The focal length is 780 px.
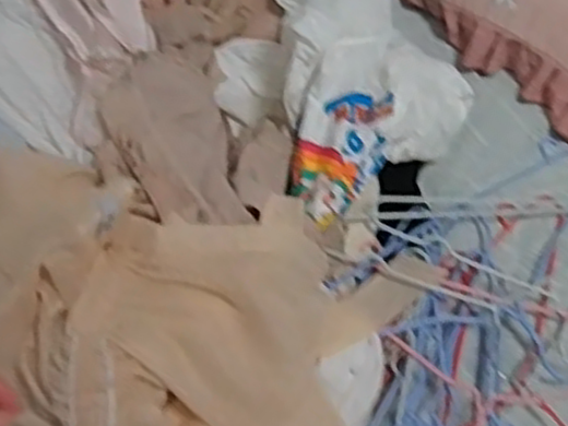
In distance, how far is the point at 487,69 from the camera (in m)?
0.952

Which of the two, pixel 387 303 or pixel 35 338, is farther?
pixel 387 303

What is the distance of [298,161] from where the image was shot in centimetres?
77.2

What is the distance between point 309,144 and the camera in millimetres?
769

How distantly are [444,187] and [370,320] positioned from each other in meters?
0.194

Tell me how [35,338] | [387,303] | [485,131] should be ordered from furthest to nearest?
[485,131] → [387,303] → [35,338]

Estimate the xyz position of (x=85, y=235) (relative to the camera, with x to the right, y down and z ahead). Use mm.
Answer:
(-154, 19, 661)

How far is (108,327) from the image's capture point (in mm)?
663

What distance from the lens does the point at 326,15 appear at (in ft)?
2.616

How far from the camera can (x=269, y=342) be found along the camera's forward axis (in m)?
0.715

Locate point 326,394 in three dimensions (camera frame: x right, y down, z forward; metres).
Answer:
(0.042, 0.172, 0.735)

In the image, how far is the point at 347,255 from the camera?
2.759 feet

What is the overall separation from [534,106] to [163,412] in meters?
0.563

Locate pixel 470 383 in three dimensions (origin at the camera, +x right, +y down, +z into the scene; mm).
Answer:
(199, 181, 806)

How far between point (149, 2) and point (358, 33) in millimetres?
224

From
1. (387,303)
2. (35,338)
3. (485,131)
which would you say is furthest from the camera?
(485,131)

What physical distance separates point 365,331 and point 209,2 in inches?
15.56

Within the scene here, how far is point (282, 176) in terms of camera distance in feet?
2.560

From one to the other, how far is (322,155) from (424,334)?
0.230m

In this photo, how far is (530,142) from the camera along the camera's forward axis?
92.1cm

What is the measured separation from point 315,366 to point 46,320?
23.5 cm
